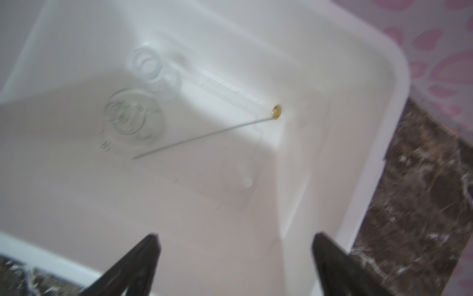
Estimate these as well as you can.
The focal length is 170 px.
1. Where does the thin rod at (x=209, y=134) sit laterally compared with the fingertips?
1.6 in to the left
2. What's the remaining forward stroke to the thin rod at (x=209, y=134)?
7.8 in
